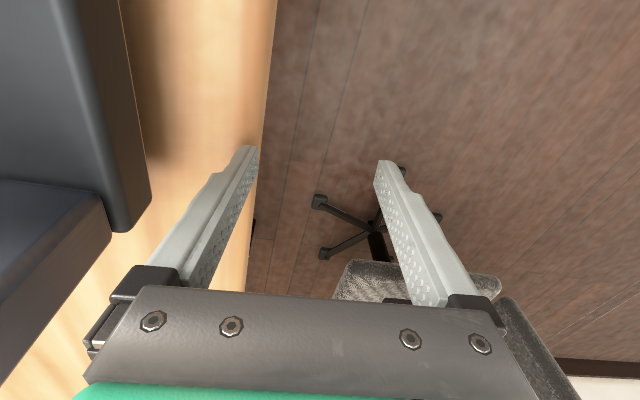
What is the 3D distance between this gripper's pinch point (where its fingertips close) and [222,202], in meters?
0.073

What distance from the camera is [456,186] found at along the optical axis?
1.149 metres

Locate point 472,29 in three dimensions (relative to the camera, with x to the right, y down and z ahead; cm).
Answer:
(44.4, -49.7, 79.5)

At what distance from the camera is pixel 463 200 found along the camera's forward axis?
119.8cm

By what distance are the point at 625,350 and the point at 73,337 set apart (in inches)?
144.63

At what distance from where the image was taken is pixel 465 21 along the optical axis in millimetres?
782

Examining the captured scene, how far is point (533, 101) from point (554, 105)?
84 millimetres

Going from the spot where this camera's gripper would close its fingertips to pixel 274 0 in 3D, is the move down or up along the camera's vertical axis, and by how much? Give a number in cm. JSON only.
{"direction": "up", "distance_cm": 7.6}

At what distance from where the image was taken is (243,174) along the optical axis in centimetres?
13.0

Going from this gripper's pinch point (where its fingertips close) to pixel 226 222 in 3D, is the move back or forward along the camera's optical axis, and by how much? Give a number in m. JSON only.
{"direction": "back", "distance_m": 0.061}

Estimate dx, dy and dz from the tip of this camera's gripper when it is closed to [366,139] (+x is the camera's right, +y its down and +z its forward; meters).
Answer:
(0.171, -0.200, 0.829)

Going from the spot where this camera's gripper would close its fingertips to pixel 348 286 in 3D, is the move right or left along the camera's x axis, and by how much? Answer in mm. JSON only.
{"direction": "right", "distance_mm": 79}

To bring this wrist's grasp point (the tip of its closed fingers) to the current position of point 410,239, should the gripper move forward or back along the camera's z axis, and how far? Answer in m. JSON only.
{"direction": "back", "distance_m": 0.061}

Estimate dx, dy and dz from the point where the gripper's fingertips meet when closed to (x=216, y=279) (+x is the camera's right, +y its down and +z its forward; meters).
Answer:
(-0.091, 0.092, 0.076)

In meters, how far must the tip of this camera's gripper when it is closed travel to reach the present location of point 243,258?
0.120

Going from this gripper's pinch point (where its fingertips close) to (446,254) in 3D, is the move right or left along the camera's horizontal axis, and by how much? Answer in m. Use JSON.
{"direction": "right", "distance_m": 0.046}

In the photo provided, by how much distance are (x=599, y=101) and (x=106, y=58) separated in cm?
138.0

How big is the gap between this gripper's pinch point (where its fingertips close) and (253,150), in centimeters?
3.9

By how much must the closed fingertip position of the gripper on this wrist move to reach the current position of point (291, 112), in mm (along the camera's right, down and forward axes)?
(-95, -275, 755)

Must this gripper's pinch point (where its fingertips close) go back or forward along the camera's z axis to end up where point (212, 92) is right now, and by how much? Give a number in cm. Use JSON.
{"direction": "back", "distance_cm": 2.3}
